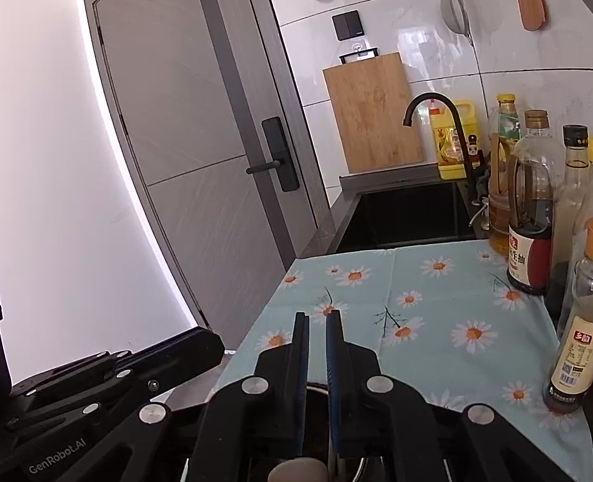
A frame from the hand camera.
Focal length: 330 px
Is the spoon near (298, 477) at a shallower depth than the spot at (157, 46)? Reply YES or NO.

YES.

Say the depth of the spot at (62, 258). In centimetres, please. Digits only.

112.8

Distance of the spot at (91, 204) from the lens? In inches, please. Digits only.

50.4

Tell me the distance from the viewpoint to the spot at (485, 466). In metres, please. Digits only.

0.046

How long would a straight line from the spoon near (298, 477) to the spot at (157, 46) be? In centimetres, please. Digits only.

146.5

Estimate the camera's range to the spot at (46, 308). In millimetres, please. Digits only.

1028

